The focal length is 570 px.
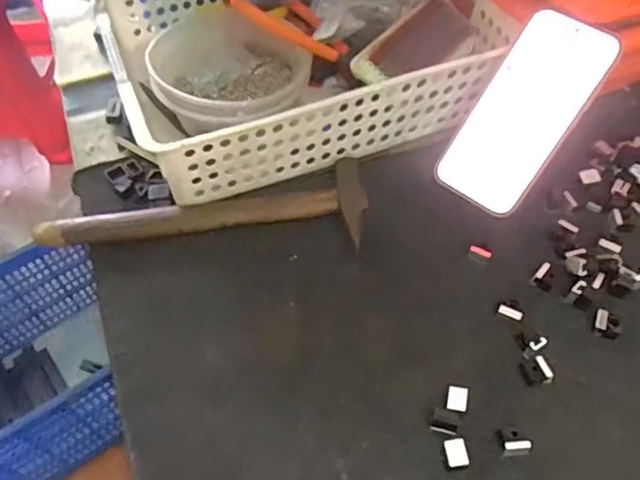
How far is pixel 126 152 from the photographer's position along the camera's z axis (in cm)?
53.1

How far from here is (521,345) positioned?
16.39 inches

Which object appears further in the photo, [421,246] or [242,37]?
[242,37]

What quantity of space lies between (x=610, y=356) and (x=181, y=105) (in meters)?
0.39

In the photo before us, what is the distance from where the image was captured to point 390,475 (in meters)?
0.36

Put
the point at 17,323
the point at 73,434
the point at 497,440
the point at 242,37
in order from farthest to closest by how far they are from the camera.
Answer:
1. the point at 17,323
2. the point at 73,434
3. the point at 242,37
4. the point at 497,440

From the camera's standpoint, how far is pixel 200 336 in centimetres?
42.7

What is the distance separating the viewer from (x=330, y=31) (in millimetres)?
532

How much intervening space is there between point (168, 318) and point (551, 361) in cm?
28.1

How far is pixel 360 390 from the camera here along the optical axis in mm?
400

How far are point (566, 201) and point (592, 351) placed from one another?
0.436 feet

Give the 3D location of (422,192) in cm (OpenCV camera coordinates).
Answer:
(8.7, -4.0, 49.4)

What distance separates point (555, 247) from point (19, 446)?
2.883 ft

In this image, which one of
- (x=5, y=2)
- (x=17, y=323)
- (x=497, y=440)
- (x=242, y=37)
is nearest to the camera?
(x=497, y=440)

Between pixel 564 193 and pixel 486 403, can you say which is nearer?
pixel 486 403

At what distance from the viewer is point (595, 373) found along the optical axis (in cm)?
40.7

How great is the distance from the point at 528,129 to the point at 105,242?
35.7 cm

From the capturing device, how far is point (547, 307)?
17.02 inches

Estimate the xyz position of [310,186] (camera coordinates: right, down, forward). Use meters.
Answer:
(-0.009, -0.047, 0.505)

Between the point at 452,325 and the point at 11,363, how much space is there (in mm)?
1073

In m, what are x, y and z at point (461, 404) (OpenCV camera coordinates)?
(0.094, 0.110, 0.380)

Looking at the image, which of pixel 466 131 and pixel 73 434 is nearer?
pixel 466 131

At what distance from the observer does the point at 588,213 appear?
1.587 feet
